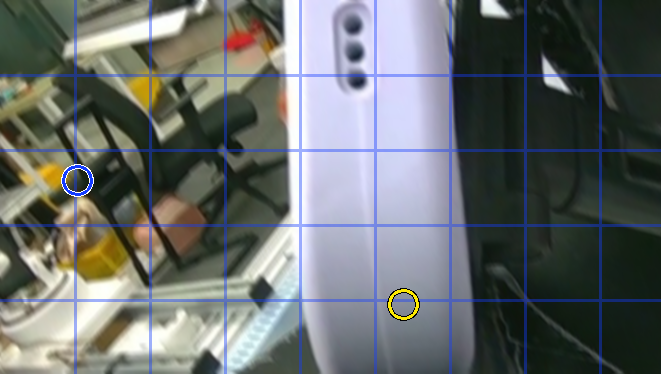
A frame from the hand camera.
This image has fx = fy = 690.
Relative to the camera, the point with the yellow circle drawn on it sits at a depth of 76 millimeters.
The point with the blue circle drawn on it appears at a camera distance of 2781 millimeters.
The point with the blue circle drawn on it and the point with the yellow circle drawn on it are 2866 millimeters apart.
